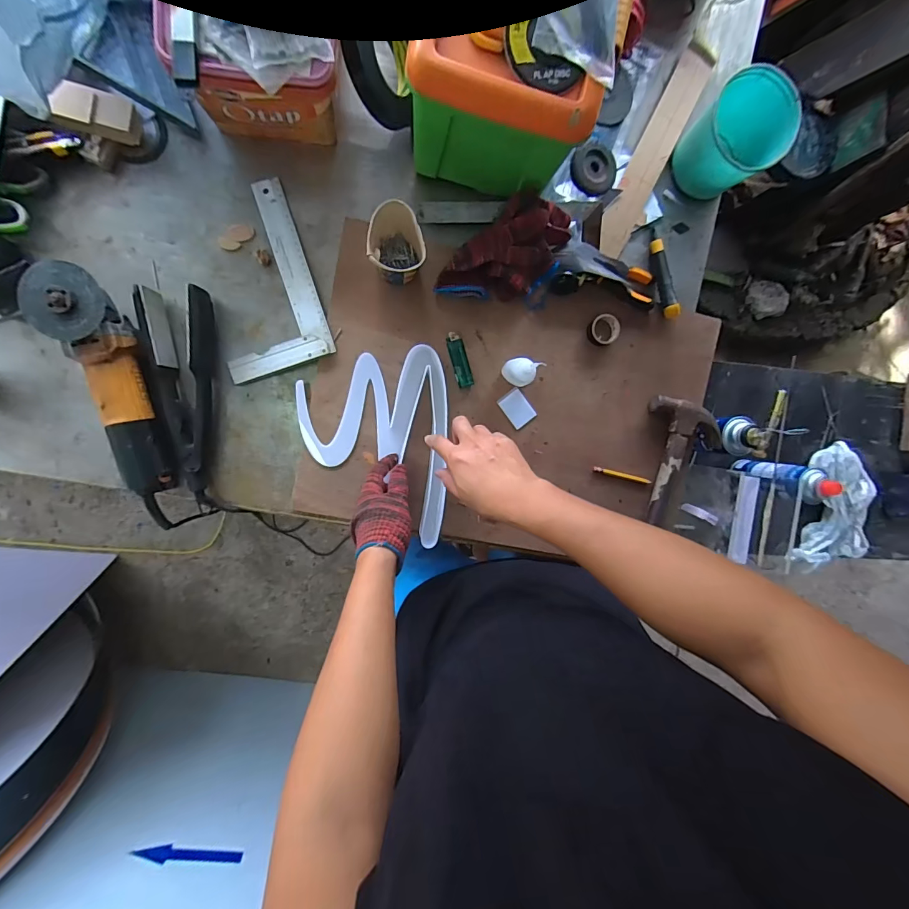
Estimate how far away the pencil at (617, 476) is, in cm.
65.3
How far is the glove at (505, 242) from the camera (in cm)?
58.4
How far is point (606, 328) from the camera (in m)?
0.615
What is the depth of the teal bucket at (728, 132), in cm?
59.4
